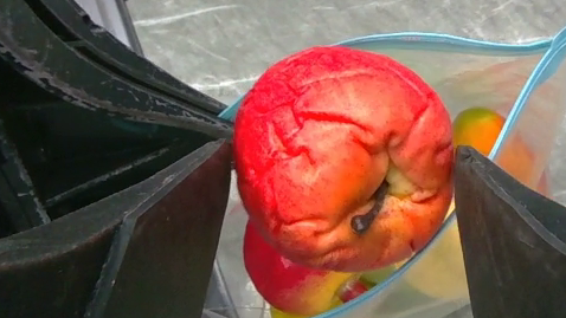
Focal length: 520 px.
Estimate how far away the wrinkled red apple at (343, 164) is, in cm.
14.6
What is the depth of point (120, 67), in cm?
16.7
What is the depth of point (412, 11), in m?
0.47
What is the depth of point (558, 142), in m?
0.41
